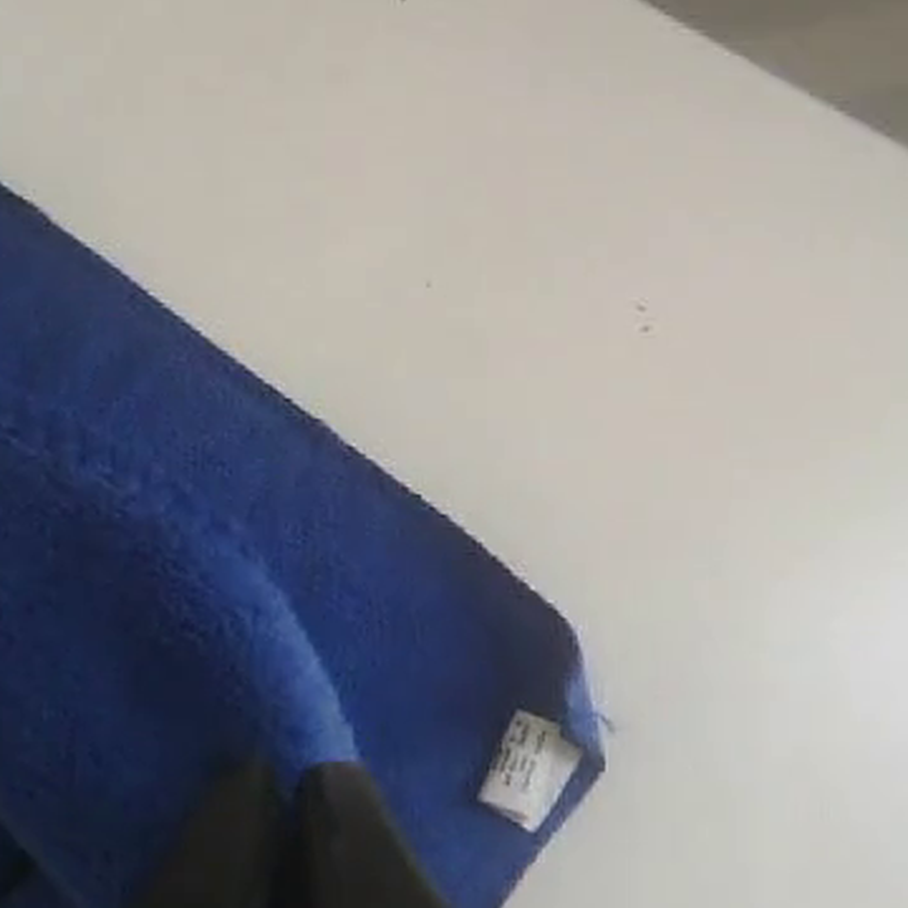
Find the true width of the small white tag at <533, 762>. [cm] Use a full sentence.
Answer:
From the image, the width of the small white tag at <533, 762> is estimated at 1.9 cm.
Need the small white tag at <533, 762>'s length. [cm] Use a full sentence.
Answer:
The overall length of the small white tag at <533, 762> works out to 2.7 cm.
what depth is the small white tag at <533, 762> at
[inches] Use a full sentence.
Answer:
The small white tag at <533, 762> appears at a camera distance of 13.2 in.
